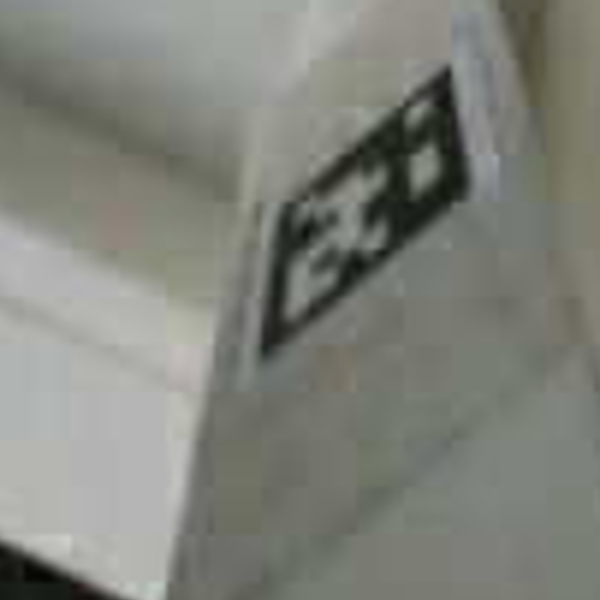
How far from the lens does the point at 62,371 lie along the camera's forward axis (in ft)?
0.432

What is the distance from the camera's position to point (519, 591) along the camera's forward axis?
5.9 cm

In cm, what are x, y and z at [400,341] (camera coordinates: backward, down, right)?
(-6.8, 0.2, 0.7)

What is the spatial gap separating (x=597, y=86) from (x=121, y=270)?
0.065 m

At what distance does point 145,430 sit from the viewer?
0.133 meters

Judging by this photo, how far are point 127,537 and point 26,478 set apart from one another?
0.048 ft

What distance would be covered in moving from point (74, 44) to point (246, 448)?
87 millimetres

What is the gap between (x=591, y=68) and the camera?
11.8cm

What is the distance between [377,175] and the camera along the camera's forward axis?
0.287 feet

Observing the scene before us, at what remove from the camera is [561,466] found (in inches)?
2.25

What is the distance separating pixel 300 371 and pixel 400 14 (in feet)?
0.147

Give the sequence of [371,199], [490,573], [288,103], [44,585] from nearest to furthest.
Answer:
[490,573] < [371,199] < [288,103] < [44,585]

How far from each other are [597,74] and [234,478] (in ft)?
0.222

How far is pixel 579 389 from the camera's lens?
0.056m

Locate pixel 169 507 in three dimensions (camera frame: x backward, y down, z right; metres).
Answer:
(-0.134, 0.016, -0.018)

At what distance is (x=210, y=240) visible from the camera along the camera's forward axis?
14.3 centimetres

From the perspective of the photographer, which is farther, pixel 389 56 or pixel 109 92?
pixel 109 92

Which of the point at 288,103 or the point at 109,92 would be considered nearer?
the point at 288,103

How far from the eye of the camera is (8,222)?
0.423ft

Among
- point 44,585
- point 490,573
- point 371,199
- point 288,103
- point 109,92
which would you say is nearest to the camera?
point 490,573

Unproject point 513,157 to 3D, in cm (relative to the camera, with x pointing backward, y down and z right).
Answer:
(-7.4, -0.6, 1.7)

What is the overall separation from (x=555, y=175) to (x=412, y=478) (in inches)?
2.82

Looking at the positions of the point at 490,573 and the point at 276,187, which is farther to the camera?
the point at 276,187
